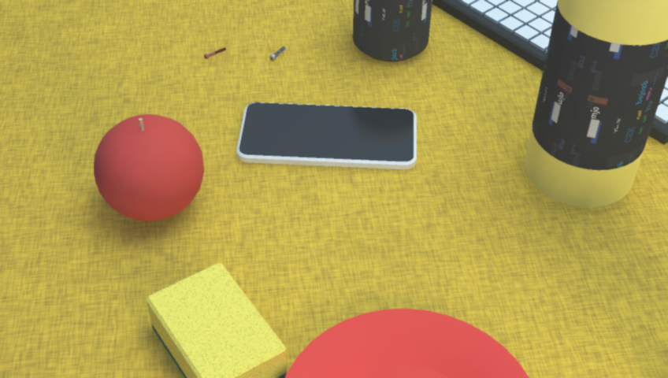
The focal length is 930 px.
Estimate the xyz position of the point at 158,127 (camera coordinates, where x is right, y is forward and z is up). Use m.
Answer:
(-0.128, 0.678, 0.045)

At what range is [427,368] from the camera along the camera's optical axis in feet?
2.012

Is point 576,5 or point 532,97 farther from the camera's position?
point 532,97

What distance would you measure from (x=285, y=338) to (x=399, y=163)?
0.621 ft

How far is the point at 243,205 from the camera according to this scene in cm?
72.6

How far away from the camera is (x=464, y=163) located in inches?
29.98

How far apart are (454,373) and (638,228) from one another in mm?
206

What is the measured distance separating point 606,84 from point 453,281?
0.576ft

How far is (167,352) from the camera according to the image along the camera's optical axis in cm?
62.7

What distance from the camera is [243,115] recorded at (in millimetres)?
804

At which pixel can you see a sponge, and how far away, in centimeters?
[215, 328], 59.8 centimeters

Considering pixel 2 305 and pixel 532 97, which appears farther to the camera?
pixel 532 97

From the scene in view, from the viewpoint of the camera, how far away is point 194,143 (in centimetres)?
69.3

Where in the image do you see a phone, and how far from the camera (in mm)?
(328,135), 773 mm

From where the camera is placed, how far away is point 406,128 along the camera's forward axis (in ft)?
2.558

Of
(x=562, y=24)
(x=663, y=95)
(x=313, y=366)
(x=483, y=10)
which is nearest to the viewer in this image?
(x=313, y=366)

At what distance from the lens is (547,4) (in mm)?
898

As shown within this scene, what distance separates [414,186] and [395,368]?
17.8 centimetres

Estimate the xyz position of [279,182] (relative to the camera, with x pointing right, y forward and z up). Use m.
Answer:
(-0.044, 0.745, 0.005)
